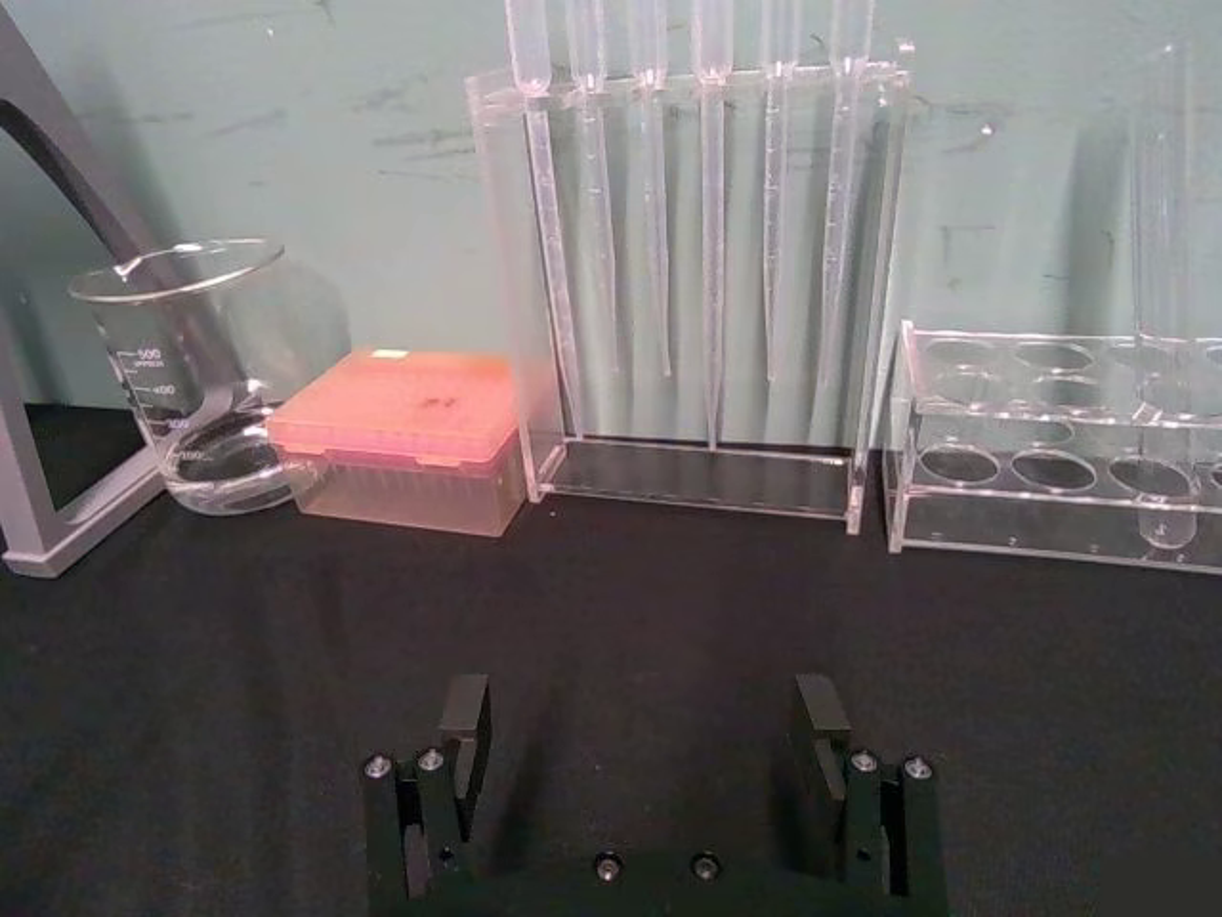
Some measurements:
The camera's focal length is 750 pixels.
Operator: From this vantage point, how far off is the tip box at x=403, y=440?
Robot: 334 millimetres.
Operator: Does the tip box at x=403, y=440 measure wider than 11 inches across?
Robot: No.
